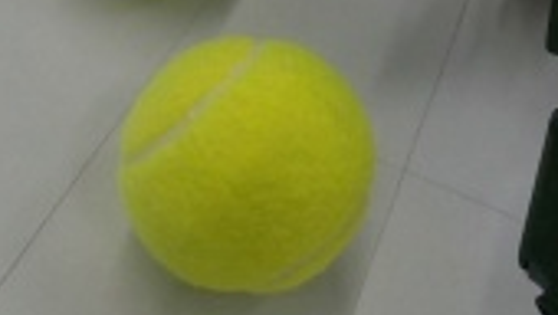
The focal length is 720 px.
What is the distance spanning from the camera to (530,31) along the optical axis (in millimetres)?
314

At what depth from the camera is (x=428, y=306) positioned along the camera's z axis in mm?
215

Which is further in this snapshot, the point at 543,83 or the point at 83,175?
the point at 543,83

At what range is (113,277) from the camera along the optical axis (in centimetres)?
19.6

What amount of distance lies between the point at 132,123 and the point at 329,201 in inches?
2.07

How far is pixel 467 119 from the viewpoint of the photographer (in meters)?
0.272

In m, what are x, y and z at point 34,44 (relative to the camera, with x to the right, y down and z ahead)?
(-0.087, -0.040, 0.248)

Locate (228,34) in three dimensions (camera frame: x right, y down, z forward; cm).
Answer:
(-2.0, -4.6, 27.4)

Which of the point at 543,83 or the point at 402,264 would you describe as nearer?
the point at 402,264

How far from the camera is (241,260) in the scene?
0.166 metres

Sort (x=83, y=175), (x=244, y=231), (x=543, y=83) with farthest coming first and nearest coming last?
1. (x=543, y=83)
2. (x=83, y=175)
3. (x=244, y=231)

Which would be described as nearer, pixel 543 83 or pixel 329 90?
pixel 329 90

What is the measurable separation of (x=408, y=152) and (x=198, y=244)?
0.366 feet

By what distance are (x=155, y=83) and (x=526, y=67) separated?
6.93 inches

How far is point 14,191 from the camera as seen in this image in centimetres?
20.6

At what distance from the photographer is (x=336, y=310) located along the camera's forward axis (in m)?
0.207

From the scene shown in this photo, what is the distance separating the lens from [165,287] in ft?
0.651

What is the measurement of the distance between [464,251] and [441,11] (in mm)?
119

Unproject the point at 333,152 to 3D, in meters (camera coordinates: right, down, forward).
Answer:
(0.012, -0.001, 0.168)

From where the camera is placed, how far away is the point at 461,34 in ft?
0.997

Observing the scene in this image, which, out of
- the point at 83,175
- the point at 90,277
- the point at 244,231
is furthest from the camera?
the point at 83,175

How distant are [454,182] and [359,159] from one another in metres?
0.086

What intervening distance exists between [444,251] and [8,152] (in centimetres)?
14.0
